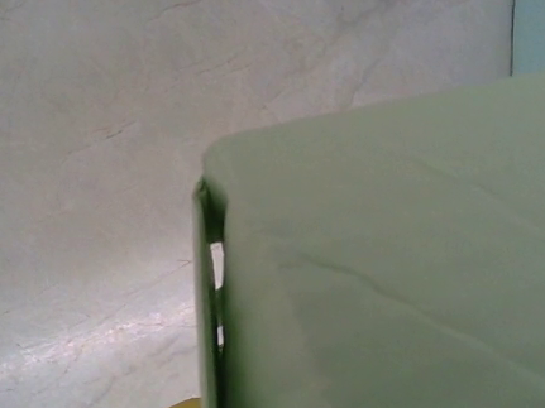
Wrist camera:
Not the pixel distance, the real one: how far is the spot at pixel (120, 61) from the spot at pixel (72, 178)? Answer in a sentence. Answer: I get 2.3 in.
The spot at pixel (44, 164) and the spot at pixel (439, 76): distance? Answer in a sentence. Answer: It comes to 9.3 in.
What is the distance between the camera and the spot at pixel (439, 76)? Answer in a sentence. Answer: I'd say 12.6 in.
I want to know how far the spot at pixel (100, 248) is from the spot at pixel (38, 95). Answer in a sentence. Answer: That's roughly 3.1 in.
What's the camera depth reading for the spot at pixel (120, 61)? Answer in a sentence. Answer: The camera is 9.0 in from the spot at pixel (120, 61).
